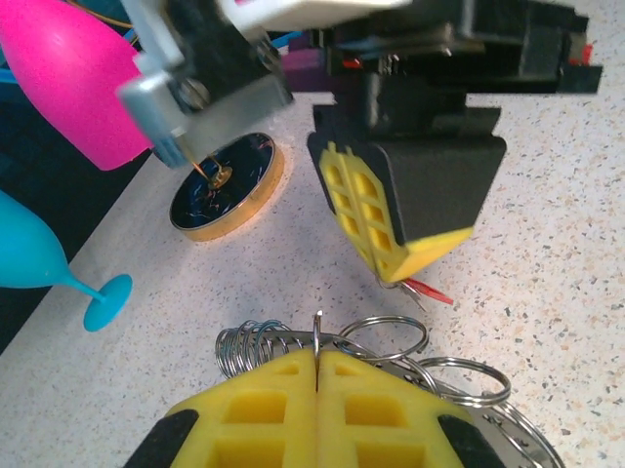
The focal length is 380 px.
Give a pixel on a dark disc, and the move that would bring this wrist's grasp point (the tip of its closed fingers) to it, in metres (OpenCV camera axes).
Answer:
(229, 190), offset (-0.093, -0.082, 0.329)

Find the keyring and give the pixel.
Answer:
[256, 343]

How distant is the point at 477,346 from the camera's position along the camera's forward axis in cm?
21.4

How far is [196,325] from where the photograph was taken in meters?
0.345

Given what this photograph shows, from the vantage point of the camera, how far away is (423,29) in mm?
93

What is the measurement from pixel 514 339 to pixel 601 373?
0.039 m

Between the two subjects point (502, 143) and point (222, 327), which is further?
point (222, 327)

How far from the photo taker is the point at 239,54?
0.088m

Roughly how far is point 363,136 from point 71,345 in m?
0.456

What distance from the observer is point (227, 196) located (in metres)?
0.416

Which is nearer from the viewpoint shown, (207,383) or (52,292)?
(207,383)

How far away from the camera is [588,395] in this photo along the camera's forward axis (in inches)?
6.93

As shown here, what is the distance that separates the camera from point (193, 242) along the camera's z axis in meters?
0.434

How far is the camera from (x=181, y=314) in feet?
1.200

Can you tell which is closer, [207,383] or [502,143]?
[502,143]

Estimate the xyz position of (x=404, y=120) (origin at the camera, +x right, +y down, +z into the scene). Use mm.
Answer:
(29, -36, 120)

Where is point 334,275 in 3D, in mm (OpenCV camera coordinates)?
(17, 33, 299)

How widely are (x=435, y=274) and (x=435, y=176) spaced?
145 mm

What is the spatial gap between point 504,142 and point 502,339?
121mm
